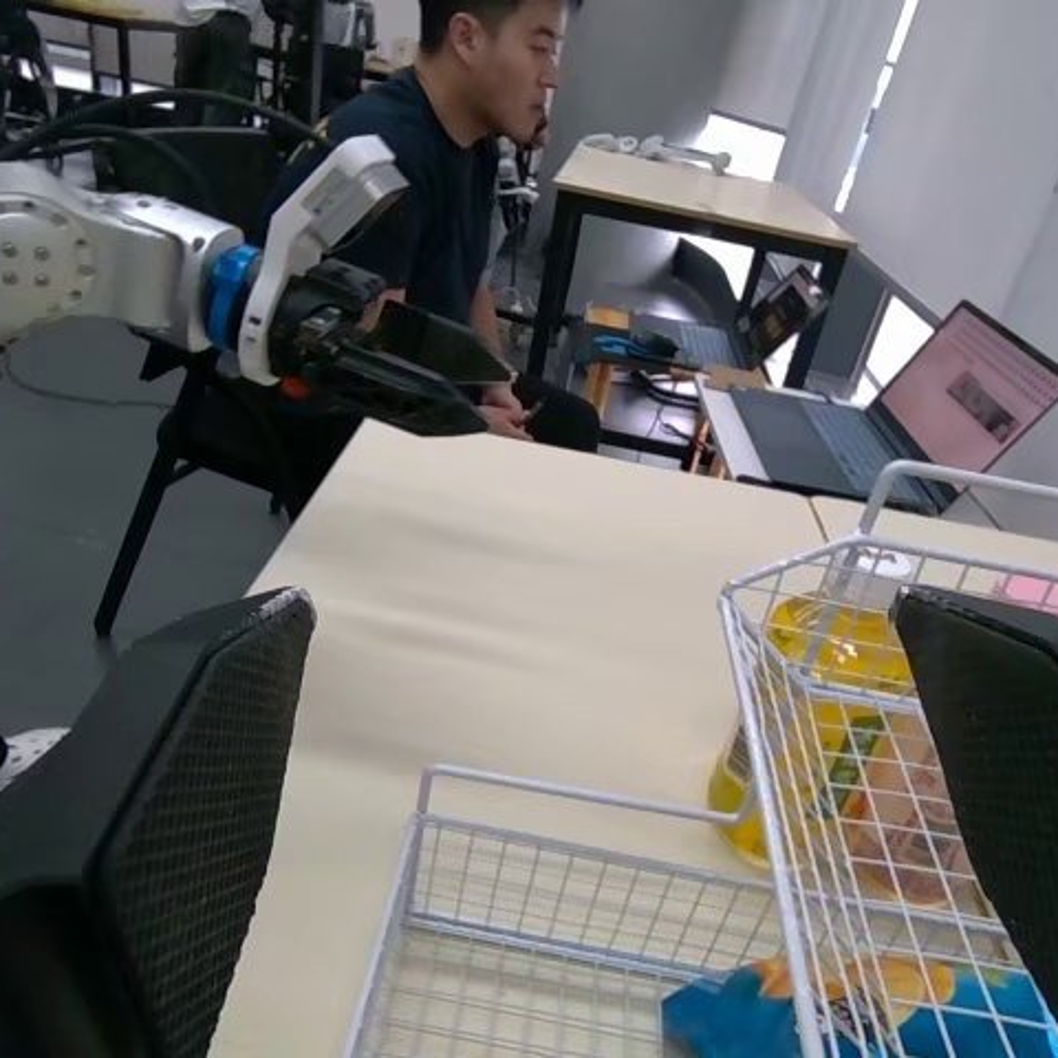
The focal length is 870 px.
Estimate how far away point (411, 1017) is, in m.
0.300
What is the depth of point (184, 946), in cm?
6.7
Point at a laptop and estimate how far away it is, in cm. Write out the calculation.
Location: (973, 391)
Edges: (764, 467), (1048, 357)
Size in the image = √((1048 - 764)² + (467 - 357)²) = 305 px
Real size ≈ 38.3 cm
Depth = focal length × real size / size in the image = 870 × 38.3 / 305 = 109.2 cm
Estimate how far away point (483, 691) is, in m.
0.464
